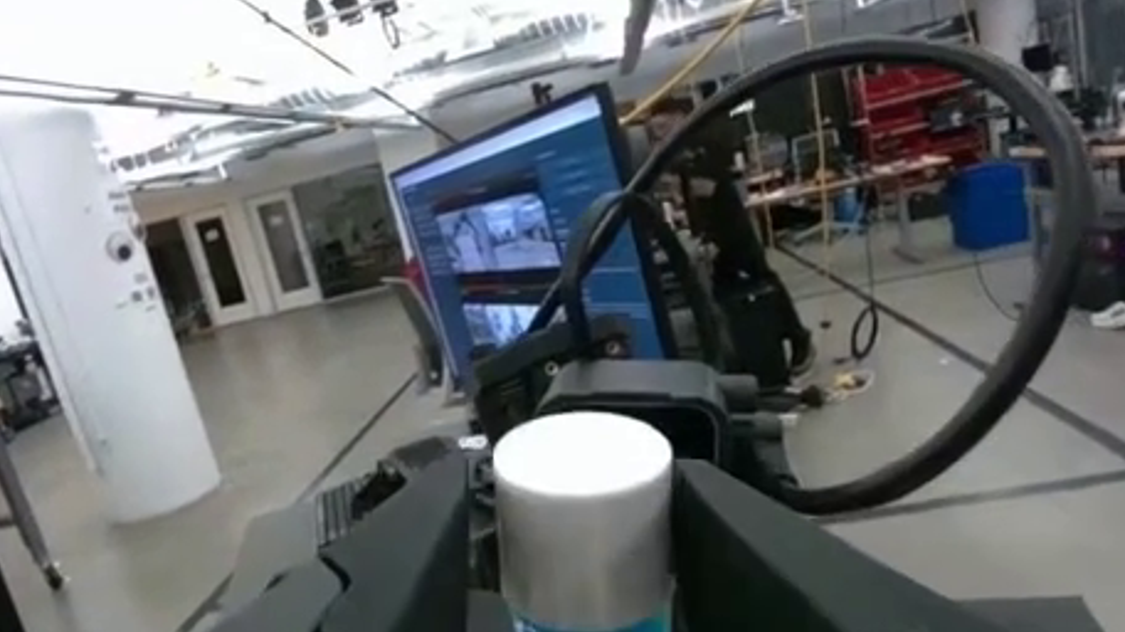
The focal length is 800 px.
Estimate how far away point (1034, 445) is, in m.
3.065
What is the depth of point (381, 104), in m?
5.859
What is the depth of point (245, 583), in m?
1.309
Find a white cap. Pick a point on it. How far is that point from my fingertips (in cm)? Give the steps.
Where the fingertips would meet: at (571, 488), depth ≈ 10.9 cm
White cap: at (583, 462), depth ≈ 10.1 cm
Forward = object depth − fingertip depth = 10.1 − 10.9 = -0.8 cm
Right of the fingertips ≈ 0.1 cm
Down from the fingertips ≈ -0.5 cm
Total distance = √(forward² + right² + down²) = √((-0.8)² + 0.1² + (-0.5)²) = 0.9 cm
